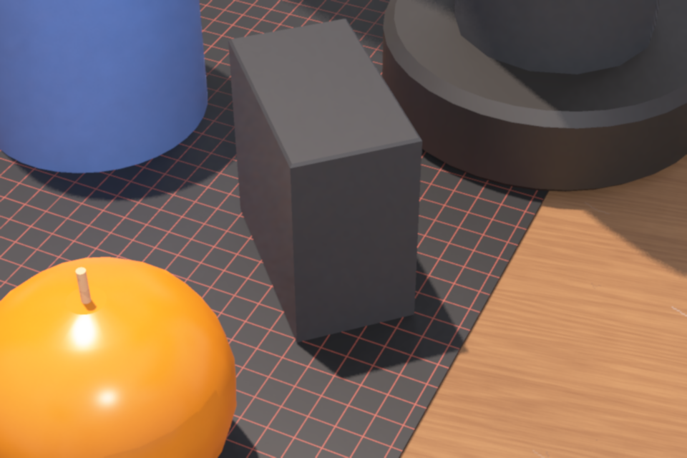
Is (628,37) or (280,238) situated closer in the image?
(280,238)

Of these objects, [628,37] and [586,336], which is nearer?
[586,336]

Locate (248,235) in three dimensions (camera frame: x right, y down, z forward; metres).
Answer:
(-0.033, 0.002, 0.444)

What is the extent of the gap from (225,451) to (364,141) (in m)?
0.098

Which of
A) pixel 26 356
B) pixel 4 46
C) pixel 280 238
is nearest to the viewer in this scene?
pixel 26 356

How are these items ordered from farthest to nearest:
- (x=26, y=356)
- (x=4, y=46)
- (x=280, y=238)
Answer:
1. (x=4, y=46)
2. (x=280, y=238)
3. (x=26, y=356)

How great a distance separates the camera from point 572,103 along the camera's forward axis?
0.442m

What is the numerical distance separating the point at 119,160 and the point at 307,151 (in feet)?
0.420

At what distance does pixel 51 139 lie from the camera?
1.511ft

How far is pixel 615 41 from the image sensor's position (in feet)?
1.480

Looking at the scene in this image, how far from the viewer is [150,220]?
45.0 centimetres

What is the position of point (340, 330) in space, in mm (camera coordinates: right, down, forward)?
(-1, 32, 407)

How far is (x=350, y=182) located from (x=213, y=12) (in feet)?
0.682

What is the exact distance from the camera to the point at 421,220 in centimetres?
45.0

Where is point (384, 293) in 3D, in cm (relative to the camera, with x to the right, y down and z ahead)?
(1.3, 2.0, 40.3)

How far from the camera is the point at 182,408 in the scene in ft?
1.054

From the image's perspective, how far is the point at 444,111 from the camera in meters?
0.454

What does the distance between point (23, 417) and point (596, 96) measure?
0.229m

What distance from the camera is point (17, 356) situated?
0.318m

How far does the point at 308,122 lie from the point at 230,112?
129mm

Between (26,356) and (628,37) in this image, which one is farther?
(628,37)

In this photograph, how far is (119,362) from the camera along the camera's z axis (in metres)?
0.315

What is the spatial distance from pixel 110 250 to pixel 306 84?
0.098 metres
